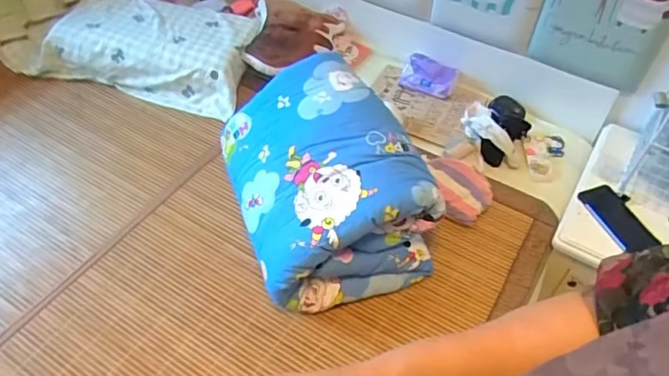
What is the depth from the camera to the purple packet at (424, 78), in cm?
133.4
